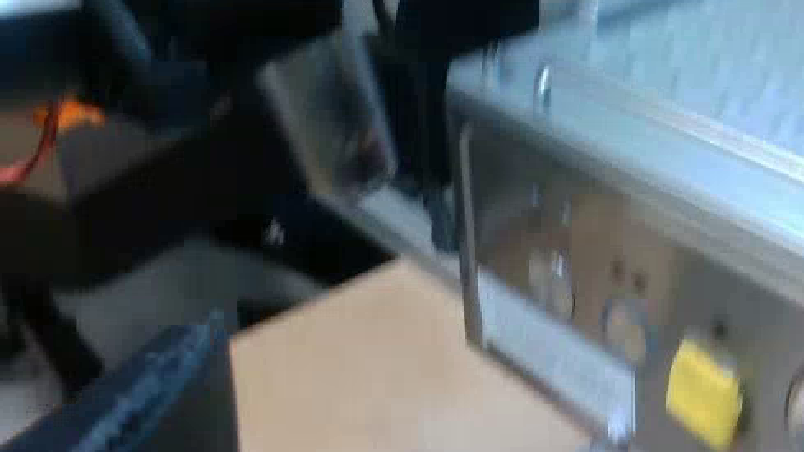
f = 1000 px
the yellow tag at column 706, row 388, width
(Unit: inches)
Roughly 0.8 inches.
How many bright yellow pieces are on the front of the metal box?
There is one bright yellow piece on the front of the box.
Now find how far the tan table at column 380, row 405 is from the yellow tag at column 706, row 388. (Unit: inches)
Roughly 17.3 inches.
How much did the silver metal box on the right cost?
Can't tell from the photo.
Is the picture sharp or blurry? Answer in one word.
Blurry
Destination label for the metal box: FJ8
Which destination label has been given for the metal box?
The destination label for the metal box is FJ8.
